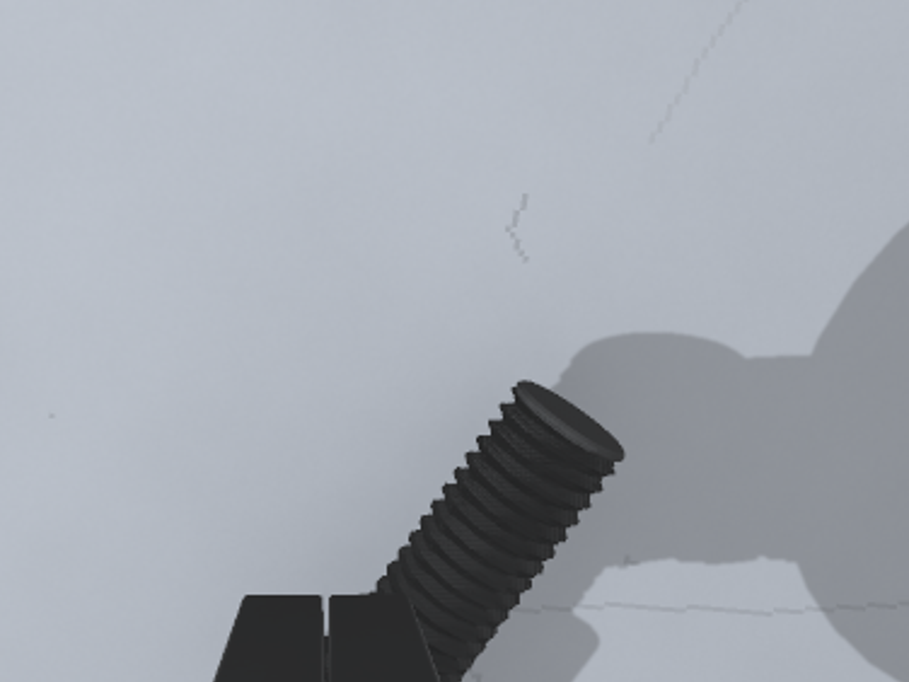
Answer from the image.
The lateral shift required before the jaws line up with the bolt is 0.8 inches to the right.
The up/down offset of the bolt from the tool axis, in the tool frame, is 0.5 inches up.
The forward distance from the fingertips along the gripper's axis to the bolt is 0.3 inches.
The camera is separated from the spot at (x=206, y=504) by 5.6 inches.
Horizontally, the spot at (x=206, y=504) is offset from the gripper to the left.
